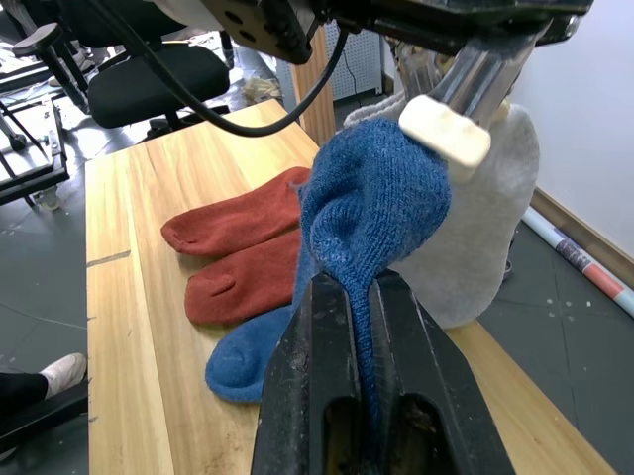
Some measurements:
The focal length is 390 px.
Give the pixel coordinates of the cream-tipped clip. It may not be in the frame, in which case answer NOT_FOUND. (446, 130)
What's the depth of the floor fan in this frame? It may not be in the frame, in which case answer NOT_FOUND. NOT_FOUND
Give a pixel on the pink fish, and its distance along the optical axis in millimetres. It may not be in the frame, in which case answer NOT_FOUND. NOT_FOUND
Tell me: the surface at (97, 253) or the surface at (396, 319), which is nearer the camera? The surface at (396, 319)
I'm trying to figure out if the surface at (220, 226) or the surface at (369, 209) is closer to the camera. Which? The surface at (369, 209)
